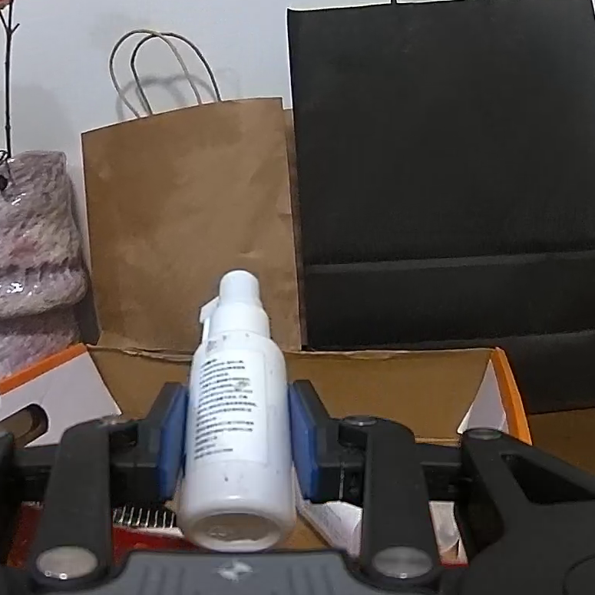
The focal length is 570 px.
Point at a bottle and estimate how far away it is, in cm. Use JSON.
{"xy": [237, 490], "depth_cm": 10.6}
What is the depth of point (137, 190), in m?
0.50
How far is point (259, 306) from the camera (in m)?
0.17
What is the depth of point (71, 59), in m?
0.56
